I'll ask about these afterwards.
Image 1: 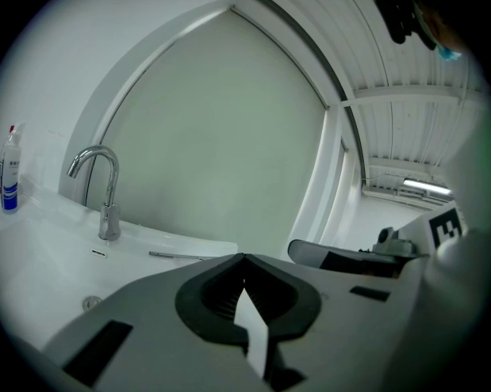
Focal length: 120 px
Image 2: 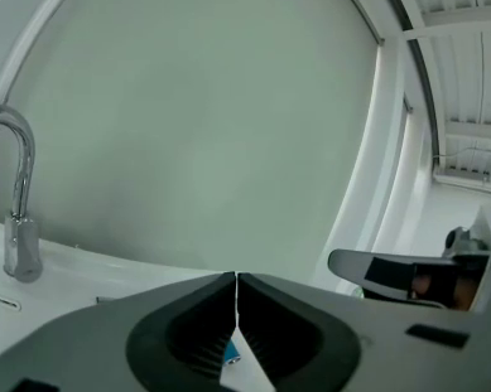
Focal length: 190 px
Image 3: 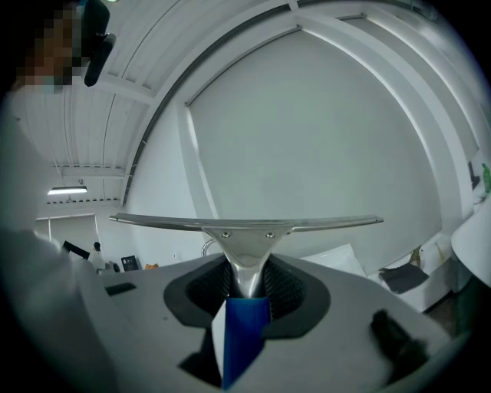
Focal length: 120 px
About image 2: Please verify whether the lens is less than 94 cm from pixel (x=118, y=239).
Yep

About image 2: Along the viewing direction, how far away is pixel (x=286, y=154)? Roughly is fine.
About 81 cm

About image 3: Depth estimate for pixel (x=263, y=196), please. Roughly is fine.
About 75 cm

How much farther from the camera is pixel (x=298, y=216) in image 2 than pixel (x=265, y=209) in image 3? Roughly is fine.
21 cm

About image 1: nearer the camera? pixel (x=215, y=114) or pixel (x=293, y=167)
Pixel (x=215, y=114)

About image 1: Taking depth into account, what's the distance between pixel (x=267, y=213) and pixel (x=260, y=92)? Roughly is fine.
About 92 cm

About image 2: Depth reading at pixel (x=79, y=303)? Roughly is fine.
About 24 cm

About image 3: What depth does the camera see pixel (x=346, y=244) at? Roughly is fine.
About 38 cm

